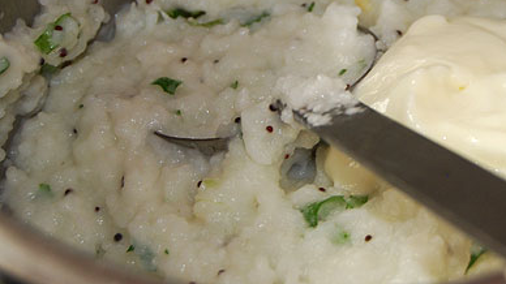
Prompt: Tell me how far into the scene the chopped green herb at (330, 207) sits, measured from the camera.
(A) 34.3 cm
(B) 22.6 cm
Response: A

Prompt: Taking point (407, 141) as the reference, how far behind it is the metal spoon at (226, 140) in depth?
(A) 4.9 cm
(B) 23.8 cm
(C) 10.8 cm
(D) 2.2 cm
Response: A

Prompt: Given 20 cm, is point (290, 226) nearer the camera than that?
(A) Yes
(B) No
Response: B

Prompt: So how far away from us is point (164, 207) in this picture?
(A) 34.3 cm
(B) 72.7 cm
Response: A

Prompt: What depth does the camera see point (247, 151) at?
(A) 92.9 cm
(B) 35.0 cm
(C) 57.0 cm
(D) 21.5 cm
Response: B

